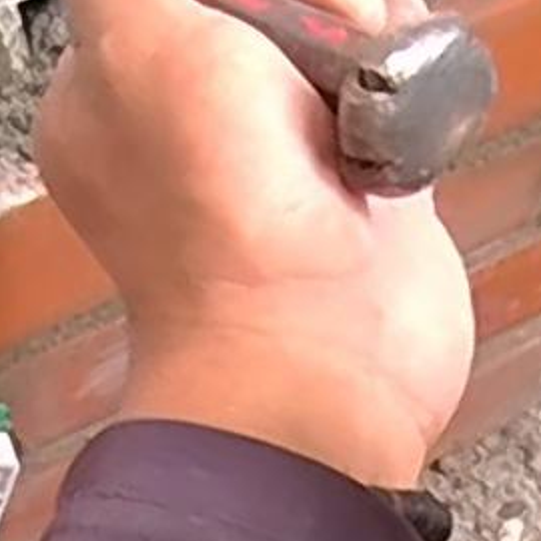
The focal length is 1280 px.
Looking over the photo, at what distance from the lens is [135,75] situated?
210mm

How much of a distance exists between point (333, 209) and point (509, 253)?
35.2cm

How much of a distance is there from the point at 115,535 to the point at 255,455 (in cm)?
2.4

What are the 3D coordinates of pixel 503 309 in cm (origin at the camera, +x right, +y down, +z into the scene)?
(10.8, 1.8, 59.0)

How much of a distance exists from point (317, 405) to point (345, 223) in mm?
30

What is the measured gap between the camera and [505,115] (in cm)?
46.5

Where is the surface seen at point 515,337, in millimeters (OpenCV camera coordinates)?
(116, 32, 602)

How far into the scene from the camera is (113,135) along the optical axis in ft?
0.707

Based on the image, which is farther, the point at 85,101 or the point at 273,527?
the point at 85,101

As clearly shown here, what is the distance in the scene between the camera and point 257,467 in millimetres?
192

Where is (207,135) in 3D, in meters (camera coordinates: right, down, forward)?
(-0.010, -0.021, 0.200)

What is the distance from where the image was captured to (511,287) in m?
0.575

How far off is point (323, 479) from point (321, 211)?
0.139 ft

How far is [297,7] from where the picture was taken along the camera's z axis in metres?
0.222

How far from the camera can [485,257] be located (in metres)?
0.540

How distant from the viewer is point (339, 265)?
8.17 inches

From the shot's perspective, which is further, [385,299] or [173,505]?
[385,299]

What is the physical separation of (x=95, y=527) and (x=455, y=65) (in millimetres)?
88

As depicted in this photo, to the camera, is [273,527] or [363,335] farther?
[363,335]

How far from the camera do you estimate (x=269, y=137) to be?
201 millimetres

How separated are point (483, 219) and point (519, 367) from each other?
0.132 meters
